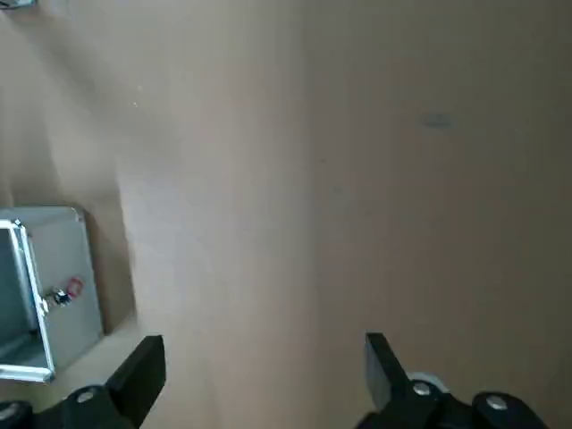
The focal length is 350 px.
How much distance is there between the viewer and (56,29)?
0.524 meters

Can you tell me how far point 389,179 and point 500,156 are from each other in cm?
14.4

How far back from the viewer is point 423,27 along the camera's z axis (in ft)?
1.439

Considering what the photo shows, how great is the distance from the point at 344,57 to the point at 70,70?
16.59 inches

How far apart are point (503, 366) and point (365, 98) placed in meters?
0.444

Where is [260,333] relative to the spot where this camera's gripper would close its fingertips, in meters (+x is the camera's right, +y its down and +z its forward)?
(-0.036, 0.141, 0.417)

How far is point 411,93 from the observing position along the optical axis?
457 mm

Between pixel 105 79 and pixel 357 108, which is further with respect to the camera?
pixel 105 79

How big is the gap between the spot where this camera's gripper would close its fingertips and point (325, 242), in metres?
0.370

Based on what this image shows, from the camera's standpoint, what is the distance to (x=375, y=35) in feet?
1.476

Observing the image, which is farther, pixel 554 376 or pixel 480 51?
pixel 554 376

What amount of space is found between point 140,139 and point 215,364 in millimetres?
397

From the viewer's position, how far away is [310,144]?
1.620 feet

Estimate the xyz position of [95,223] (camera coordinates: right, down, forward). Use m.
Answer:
(-0.326, 0.013, 0.584)

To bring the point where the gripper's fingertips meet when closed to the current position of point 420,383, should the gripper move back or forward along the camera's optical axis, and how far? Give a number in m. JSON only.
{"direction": "back", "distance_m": 0.058}

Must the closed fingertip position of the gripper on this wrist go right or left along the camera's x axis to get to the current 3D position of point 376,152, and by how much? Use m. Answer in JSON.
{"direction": "right", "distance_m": 0.133}

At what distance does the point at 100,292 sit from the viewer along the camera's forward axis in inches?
24.07

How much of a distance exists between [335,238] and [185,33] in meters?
0.367

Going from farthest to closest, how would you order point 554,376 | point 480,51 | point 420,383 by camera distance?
point 554,376 > point 480,51 > point 420,383

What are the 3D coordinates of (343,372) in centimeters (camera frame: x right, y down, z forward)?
(9.2, 25.4, 56.0)

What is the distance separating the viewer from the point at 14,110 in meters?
0.565

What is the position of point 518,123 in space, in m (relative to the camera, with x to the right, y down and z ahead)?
(0.299, -0.119, 0.443)

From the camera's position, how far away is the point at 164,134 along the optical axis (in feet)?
1.734

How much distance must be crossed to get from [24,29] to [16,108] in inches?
4.79

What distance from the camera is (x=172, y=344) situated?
1.995 ft

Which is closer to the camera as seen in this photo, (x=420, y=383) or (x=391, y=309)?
(x=420, y=383)

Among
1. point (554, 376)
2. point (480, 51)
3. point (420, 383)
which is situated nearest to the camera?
point (420, 383)
